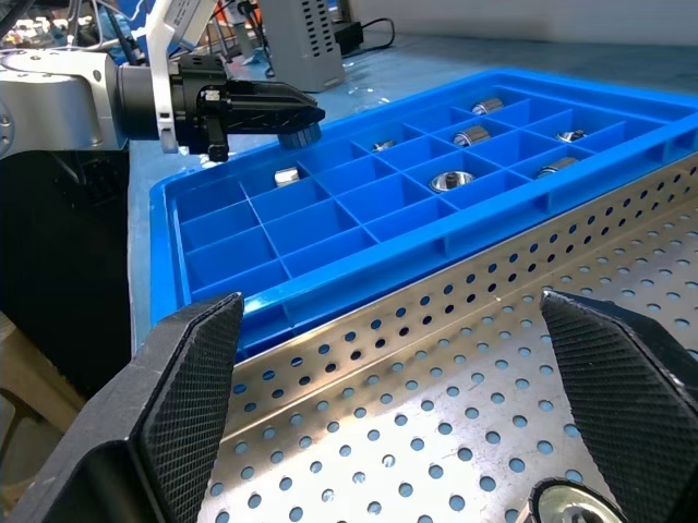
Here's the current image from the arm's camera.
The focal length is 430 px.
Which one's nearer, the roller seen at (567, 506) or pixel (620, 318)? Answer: pixel (620, 318)
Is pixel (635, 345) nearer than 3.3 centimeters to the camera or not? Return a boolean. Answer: false
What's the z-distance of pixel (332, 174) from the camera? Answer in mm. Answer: 361 millimeters
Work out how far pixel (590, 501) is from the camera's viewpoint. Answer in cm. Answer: 13.7 centimeters
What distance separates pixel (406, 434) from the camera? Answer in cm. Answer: 19.7 centimeters
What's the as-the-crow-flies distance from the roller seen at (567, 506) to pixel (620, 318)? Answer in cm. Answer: 9.2 centimeters
